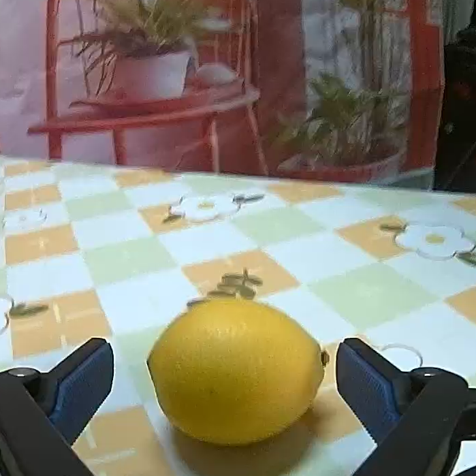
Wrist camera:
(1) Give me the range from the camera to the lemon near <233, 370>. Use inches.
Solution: about 6.4 in
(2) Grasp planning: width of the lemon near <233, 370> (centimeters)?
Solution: about 5.6 cm
